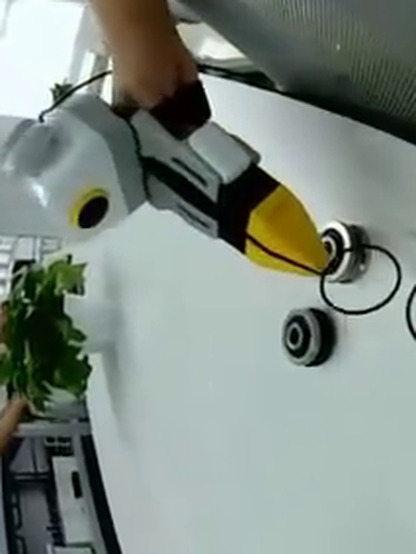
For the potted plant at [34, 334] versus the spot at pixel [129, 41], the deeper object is the potted plant at [34, 334].
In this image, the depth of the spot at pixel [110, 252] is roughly 43.0 in.
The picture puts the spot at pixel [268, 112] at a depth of 15.1 in.
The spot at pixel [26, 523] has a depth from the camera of 89.8 in.
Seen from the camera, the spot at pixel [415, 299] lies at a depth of 8.5 in.
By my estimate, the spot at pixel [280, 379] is 13.3 in from the camera.
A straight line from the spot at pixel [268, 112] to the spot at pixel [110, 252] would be 30.9 in long.
